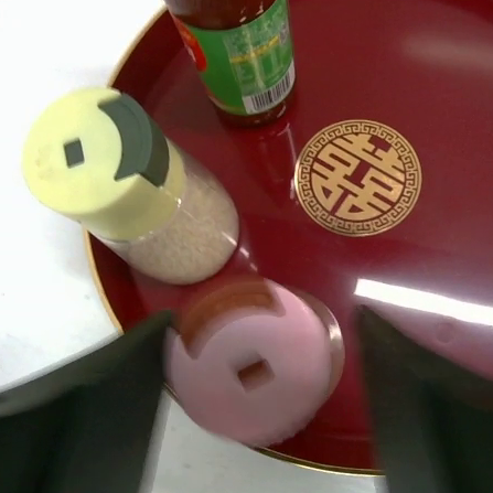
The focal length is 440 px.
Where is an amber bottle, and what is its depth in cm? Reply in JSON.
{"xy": [236, 36], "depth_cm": 18.2}
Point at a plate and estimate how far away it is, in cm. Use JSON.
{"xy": [437, 184], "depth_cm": 24.0}
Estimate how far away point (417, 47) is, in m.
0.259
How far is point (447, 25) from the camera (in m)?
0.259
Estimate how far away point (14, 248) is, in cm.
26.2
